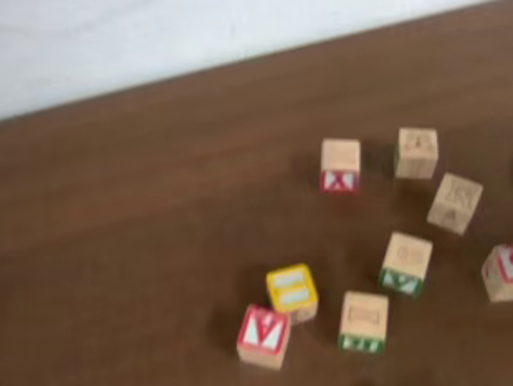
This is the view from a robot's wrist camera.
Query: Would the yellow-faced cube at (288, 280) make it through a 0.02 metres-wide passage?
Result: No
